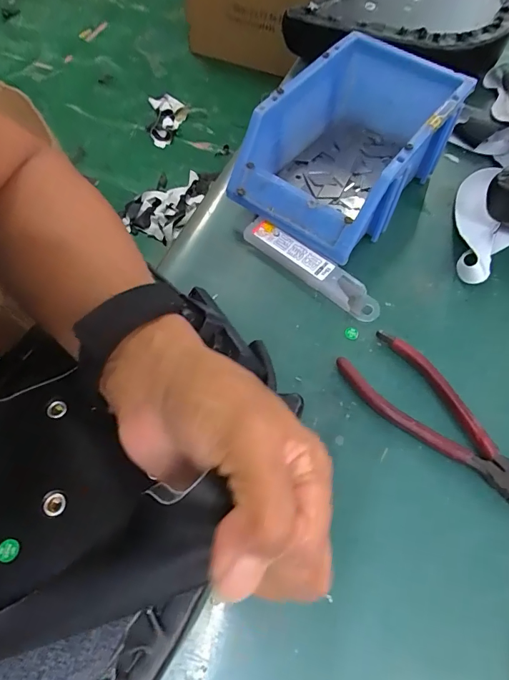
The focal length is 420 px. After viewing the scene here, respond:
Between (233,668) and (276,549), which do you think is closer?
(276,549)

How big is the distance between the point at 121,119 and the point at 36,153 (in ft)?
5.02

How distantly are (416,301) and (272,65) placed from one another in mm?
1463

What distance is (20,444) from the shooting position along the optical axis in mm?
236

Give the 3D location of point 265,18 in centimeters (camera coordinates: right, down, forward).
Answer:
(3.8, -109.8, 141.8)

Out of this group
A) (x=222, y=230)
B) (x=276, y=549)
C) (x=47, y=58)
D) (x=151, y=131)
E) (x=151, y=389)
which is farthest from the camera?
(x=47, y=58)

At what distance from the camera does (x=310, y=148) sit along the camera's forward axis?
387 mm

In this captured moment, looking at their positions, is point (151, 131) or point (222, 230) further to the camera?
point (151, 131)

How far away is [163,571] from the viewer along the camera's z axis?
146 mm

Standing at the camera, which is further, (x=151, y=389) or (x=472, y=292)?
(x=472, y=292)

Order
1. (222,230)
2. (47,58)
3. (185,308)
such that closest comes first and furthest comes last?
(185,308)
(222,230)
(47,58)

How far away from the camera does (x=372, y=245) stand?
0.35 meters

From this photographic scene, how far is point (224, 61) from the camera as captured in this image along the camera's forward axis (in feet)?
5.47

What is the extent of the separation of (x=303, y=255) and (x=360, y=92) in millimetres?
182

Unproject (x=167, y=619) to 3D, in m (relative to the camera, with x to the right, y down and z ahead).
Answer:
(-0.039, 0.126, 0.188)

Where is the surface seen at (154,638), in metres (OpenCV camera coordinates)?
(-0.044, 0.132, 0.184)

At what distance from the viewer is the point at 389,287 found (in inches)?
13.06

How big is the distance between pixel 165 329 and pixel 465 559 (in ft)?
0.72

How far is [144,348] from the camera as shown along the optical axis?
0.18 meters

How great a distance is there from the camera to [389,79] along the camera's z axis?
374 mm

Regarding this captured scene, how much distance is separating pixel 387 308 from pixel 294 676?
0.798ft

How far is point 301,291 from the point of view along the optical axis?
333 millimetres

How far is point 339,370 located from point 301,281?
3.23 inches
